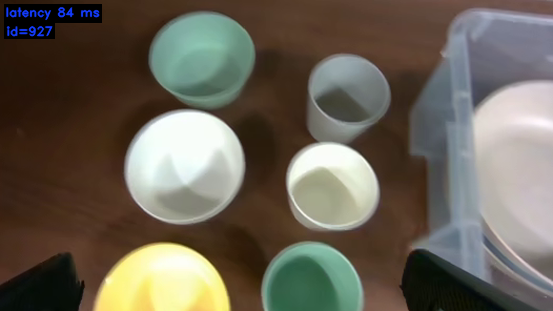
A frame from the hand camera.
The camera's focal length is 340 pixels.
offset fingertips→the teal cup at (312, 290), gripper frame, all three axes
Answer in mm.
67 millimetres to the right, 198 millimetres down and 168 millimetres forward to reach the teal cup at (312, 290).
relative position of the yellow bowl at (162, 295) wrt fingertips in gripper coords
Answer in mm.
Roughly 84 millimetres to the left, 213 millimetres down and 174 millimetres forward.
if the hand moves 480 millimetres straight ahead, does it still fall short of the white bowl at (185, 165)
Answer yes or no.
No
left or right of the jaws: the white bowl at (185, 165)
I'm going with left.
